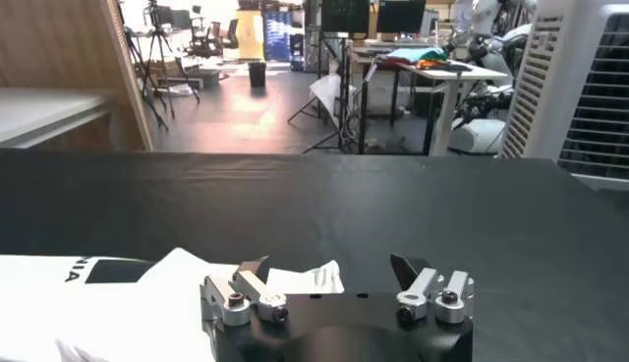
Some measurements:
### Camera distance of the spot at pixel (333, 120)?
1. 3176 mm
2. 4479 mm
1.

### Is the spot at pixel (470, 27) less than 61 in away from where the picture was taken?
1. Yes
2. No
2.

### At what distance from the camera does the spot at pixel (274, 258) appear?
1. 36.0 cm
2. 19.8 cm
1.

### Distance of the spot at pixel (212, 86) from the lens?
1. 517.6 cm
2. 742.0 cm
1.

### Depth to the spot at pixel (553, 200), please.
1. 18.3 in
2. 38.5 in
1.

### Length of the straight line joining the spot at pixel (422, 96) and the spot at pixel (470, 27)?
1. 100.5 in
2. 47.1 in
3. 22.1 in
2.

